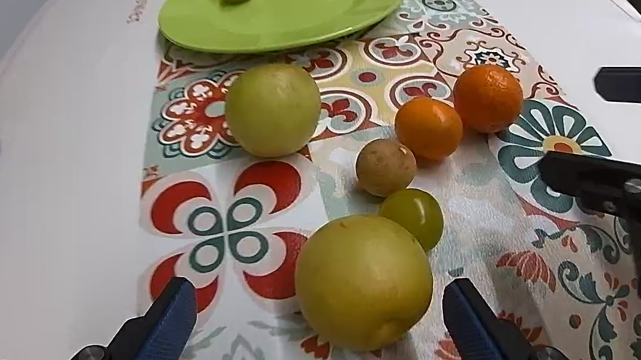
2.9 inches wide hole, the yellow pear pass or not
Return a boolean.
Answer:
true
